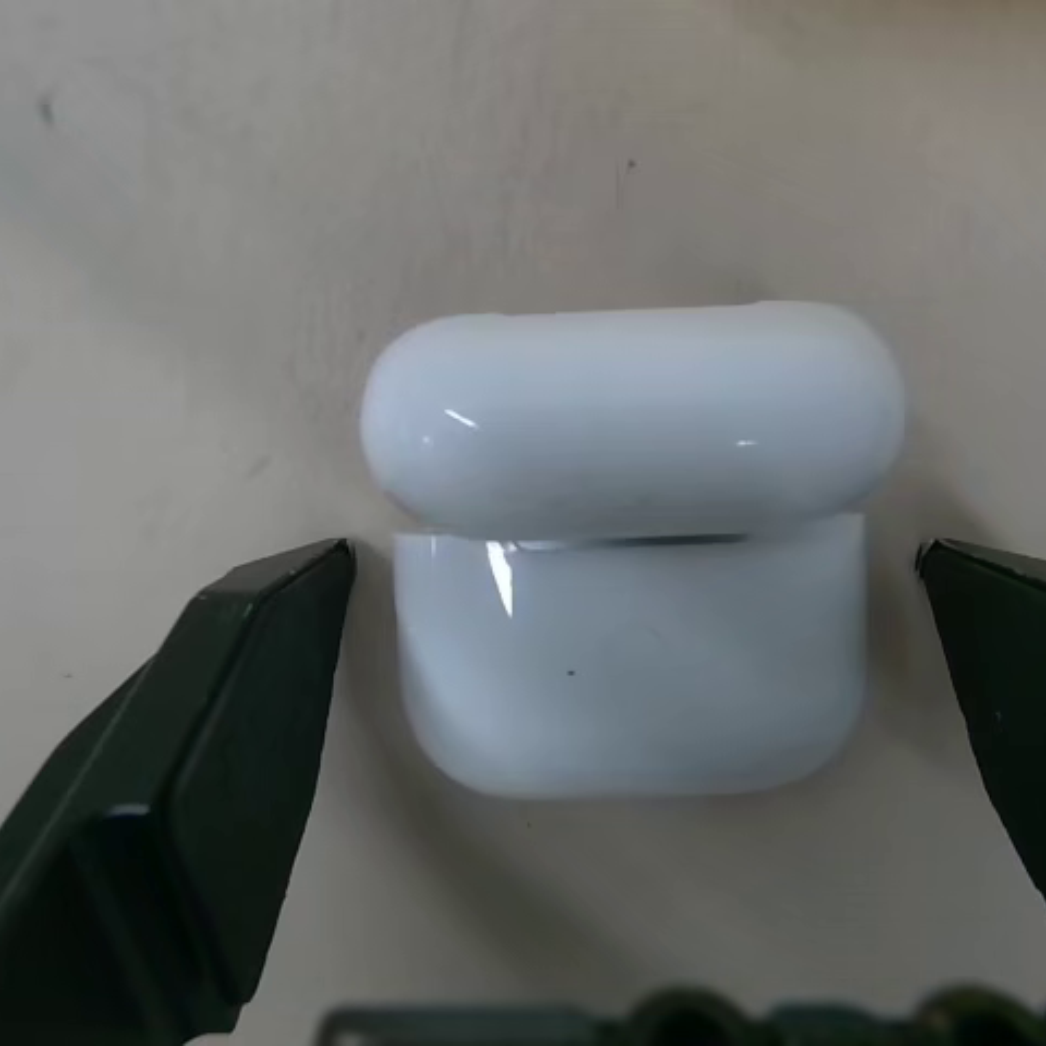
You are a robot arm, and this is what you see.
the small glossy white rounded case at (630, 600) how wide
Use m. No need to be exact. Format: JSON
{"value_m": 0.05}
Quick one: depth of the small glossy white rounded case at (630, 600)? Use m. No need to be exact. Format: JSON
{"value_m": 0.08}
